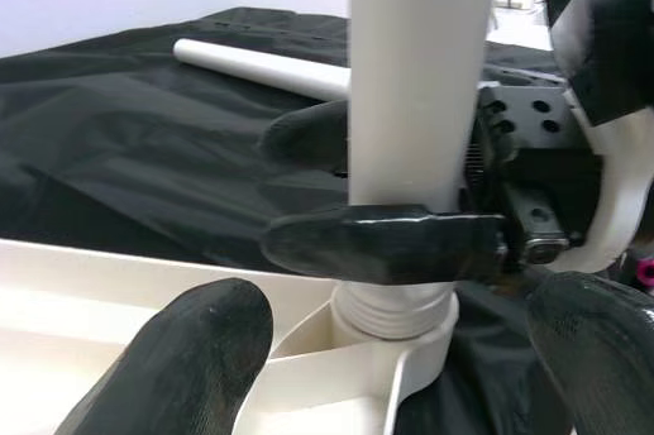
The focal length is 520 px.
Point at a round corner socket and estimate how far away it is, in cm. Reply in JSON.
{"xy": [390, 334], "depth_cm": 20.3}
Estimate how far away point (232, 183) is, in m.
0.379
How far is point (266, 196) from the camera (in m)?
0.366
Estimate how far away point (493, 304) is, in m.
0.269
